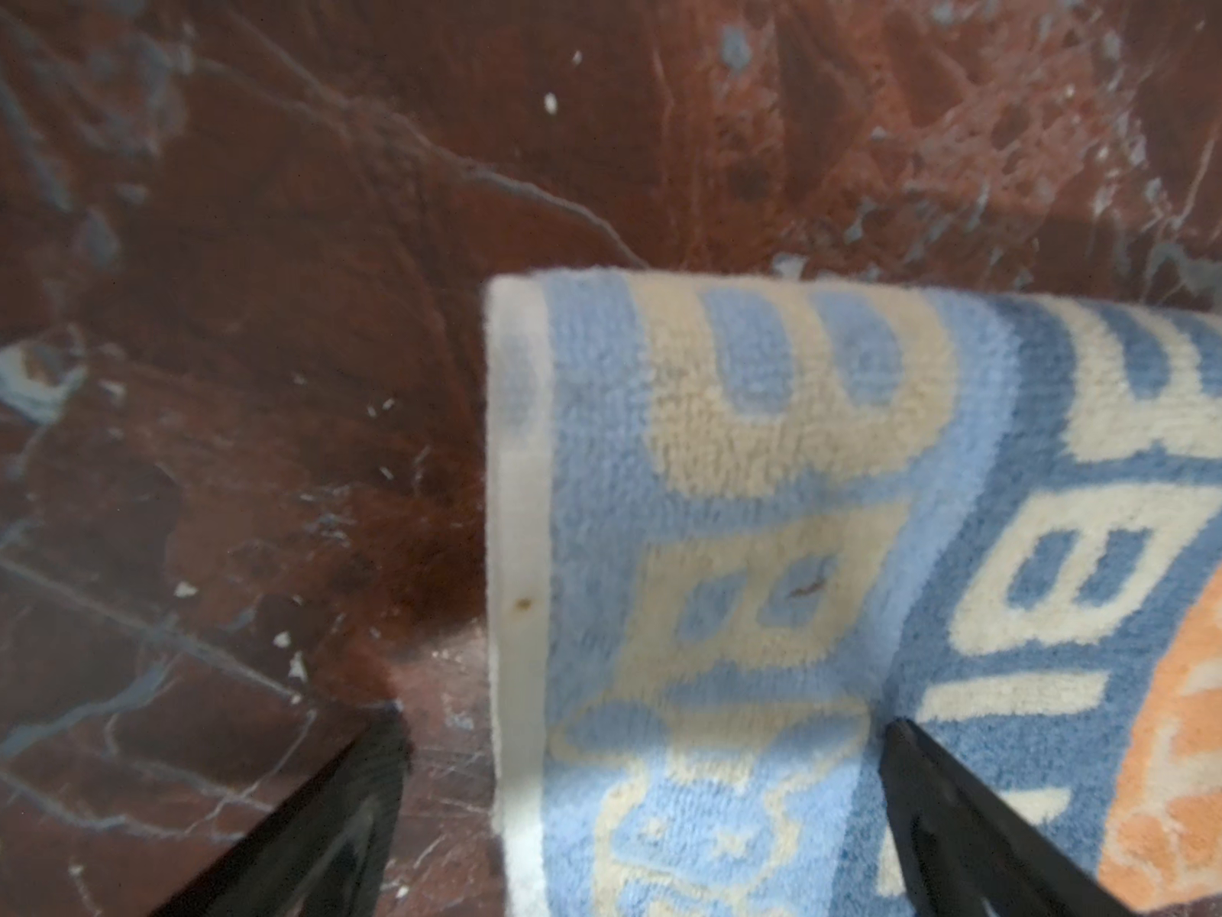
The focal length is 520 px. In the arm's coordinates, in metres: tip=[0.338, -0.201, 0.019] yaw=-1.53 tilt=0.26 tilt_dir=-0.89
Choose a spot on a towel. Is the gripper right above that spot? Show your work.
Towel: at (1016, 520)
Going straight down, the gripper lands at: (635, 754)
Error right in the image ≈ 0.058 m
Error up in the image ≈ 0.044 m
Image right, in the arm's axes = (cos(yaw), sin(yaw)) = (cos(-1.53), sin(-1.53)) = (0.041, -0.999)
Image up, in the arm's axes = (-sin(yaw), cos(yaw)) = (0.999, 0.041)
Move = error right × image right + error up × image up = 0.058 × (0.041, -0.999) + 0.044 × (0.999, 0.041) = (0.046, -0.056) m
Target = tip + move = (0.338, -0.201) + (0.046, -0.056) = (0.384, -0.257) m
Distance to move = √(0.046² + (-0.056)²) = 0.072 m
Lined up (within 0.02 m)? 0.072 ≥ 0.02, so no
